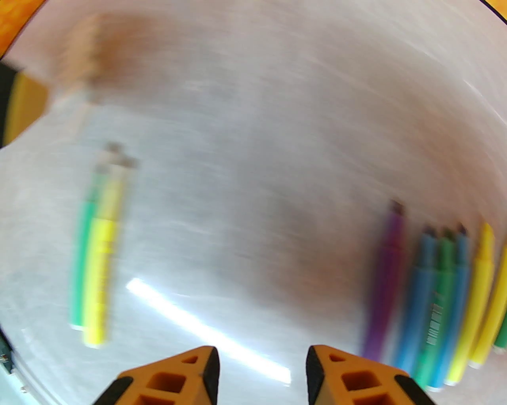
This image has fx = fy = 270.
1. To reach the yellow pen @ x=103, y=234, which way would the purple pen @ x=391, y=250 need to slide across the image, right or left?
left
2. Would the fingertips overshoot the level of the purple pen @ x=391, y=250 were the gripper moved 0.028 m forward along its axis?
no
